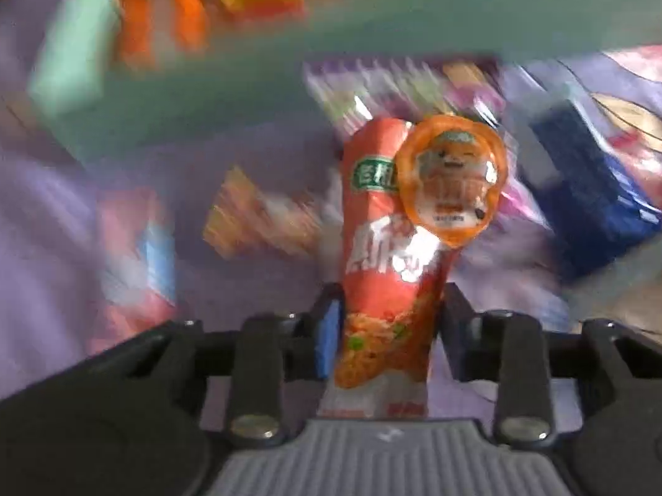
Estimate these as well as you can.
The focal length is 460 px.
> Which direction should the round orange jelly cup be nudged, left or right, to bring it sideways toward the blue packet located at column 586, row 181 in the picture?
right
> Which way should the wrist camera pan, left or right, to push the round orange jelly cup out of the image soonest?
left
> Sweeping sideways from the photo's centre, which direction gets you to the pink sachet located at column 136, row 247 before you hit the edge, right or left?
left
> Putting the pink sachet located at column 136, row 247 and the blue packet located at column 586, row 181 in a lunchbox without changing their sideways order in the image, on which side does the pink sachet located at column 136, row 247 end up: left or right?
left
